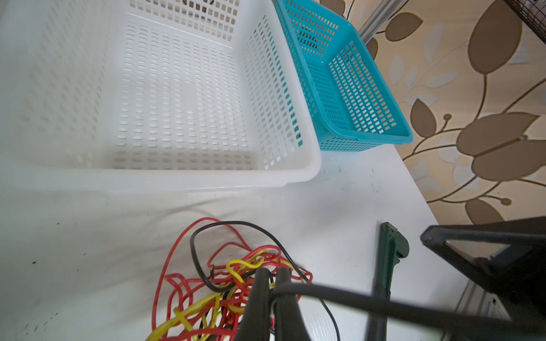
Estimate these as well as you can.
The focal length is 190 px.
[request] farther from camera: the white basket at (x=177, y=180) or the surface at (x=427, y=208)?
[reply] The surface at (x=427, y=208), it's more distant.
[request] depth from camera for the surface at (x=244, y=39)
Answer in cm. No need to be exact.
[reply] Close to 37 cm.
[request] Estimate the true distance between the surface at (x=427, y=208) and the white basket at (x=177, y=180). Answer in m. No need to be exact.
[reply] They're about 0.63 m apart.
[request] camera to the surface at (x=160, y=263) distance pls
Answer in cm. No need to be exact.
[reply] Approximately 20 cm.
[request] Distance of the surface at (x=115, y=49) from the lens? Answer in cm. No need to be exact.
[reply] The camera is 27 cm from the surface at (x=115, y=49).
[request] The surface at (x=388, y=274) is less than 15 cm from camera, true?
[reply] No.
